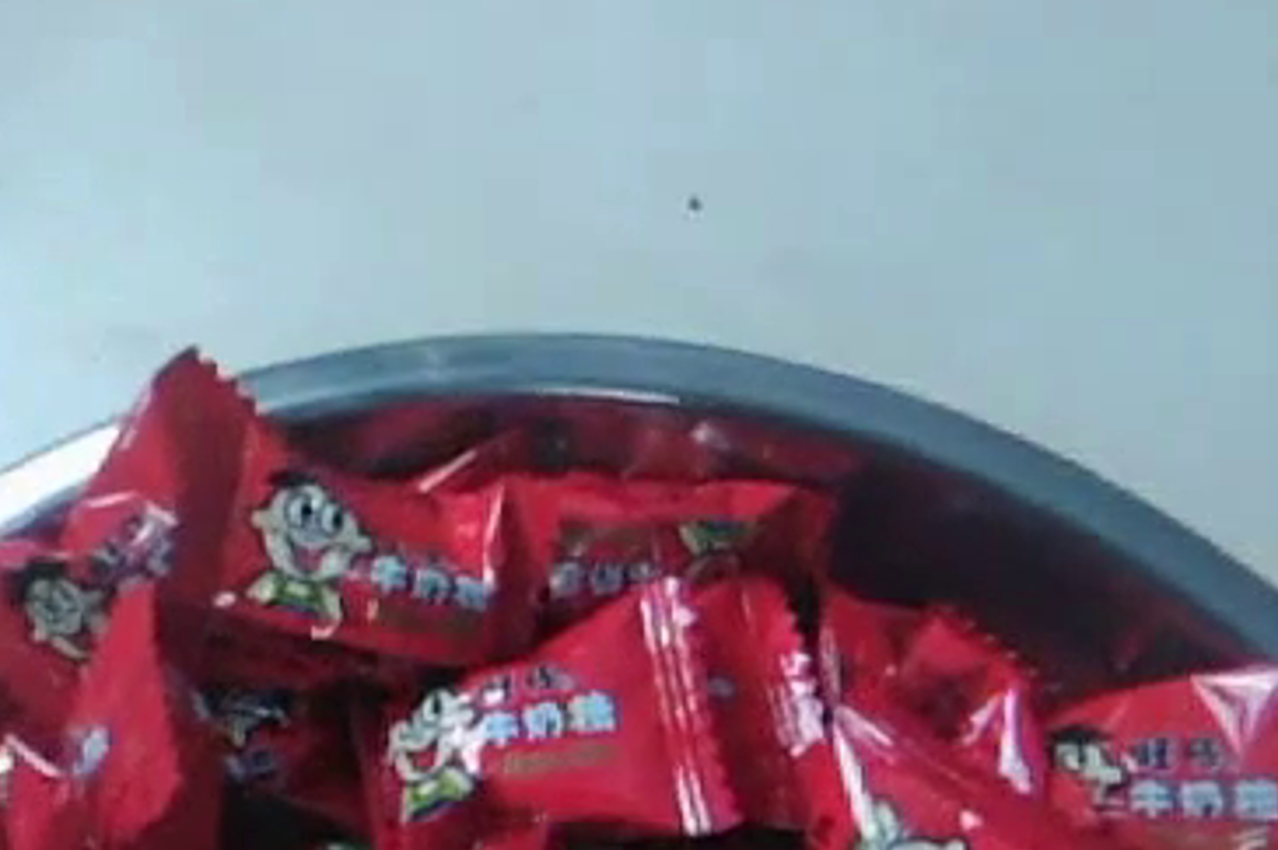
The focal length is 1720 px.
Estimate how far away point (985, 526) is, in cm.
19.4
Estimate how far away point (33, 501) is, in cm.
19.8
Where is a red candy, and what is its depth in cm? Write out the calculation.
Location: (579, 736)
Endpoints: (381, 769), (710, 702)
Span in the image = √((710 − 381)² + (769 − 702)²) = 336 px
Physical span ≈ 3.6 cm
Distance from the camera = focal length × physical span / span in the image = 1720 × 3.6 / 336 = 18.4 cm
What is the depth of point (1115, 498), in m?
0.187
